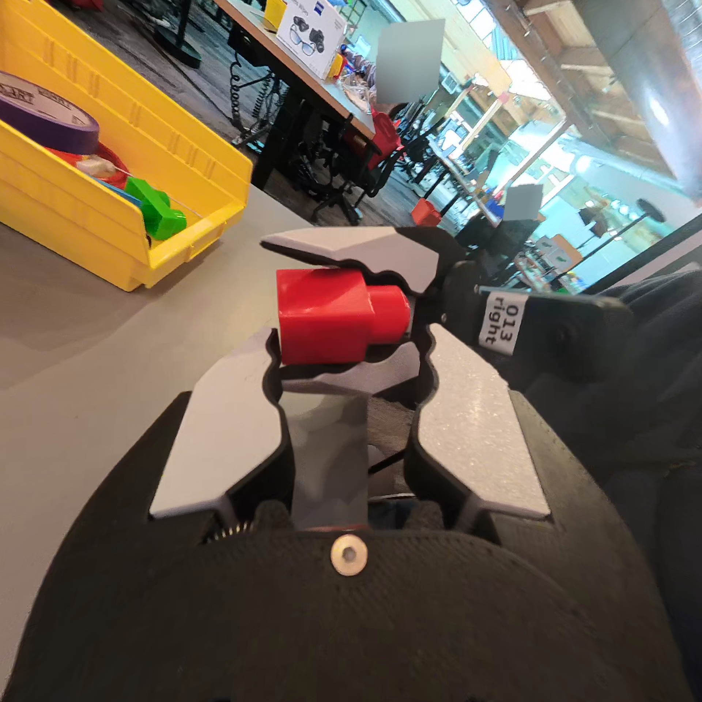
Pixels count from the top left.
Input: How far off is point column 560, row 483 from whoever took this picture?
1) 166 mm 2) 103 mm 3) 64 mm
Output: 3
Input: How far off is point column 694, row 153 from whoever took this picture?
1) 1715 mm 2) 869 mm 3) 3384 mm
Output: 3
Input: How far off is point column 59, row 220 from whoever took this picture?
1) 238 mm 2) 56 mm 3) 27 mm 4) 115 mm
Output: 1
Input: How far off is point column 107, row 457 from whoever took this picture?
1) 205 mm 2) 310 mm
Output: 1
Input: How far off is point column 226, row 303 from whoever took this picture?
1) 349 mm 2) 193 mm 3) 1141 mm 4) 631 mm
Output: 1
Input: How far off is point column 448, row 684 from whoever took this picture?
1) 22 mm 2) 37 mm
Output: 2
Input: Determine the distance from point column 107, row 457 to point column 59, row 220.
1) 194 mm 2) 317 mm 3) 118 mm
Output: 1
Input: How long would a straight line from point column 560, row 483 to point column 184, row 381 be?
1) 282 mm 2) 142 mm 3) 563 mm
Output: 1
